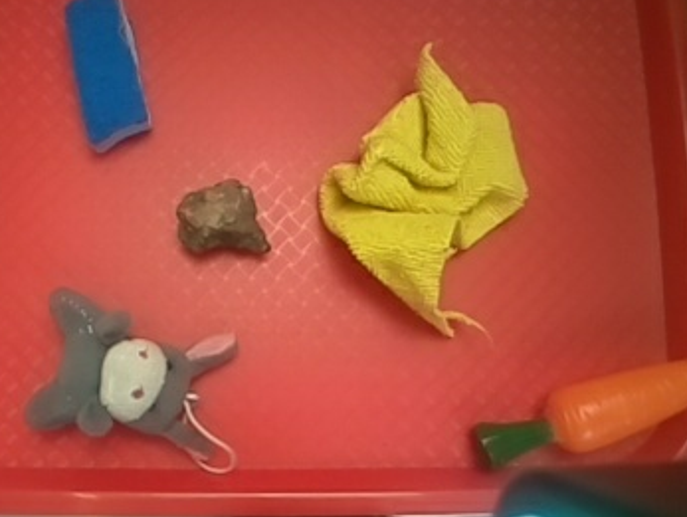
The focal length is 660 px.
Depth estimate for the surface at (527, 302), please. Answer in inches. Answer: approx. 12.8 in
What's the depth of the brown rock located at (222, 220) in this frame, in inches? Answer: approx. 11.6 in
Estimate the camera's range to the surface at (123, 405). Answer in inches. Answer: approx. 10.4 in
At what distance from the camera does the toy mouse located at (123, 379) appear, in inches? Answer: approx. 10.4 in
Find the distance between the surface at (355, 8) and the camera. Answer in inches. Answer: approx. 13.4 in
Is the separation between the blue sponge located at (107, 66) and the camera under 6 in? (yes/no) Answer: no
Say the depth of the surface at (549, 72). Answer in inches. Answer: approx. 13.8 in
